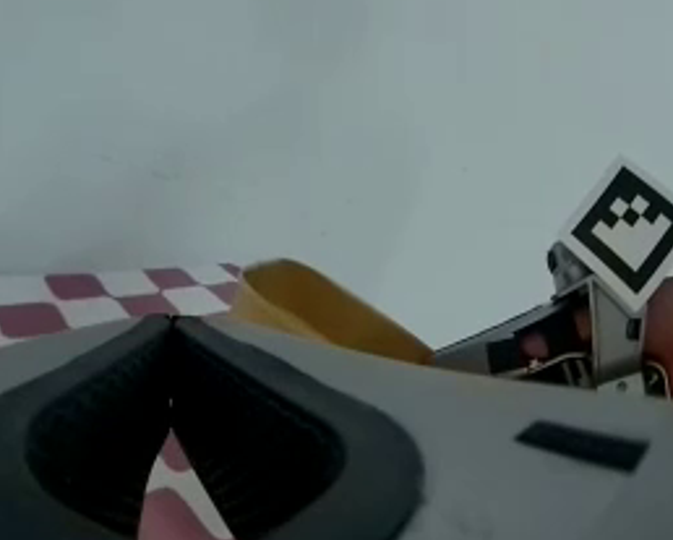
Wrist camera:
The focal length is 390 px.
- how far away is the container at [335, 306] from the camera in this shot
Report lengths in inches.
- That's 12.8 inches.
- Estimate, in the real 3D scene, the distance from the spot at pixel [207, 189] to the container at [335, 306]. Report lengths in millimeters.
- The distance is about 524 millimeters.
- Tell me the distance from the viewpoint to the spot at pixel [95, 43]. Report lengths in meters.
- Estimated at 0.574 meters.
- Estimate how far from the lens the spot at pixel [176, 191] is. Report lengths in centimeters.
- Roughly 73.8 centimeters.
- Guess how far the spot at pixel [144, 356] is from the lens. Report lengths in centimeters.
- It's 9.4 centimeters away.
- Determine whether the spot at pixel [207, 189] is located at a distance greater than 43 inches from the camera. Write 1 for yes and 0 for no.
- 0
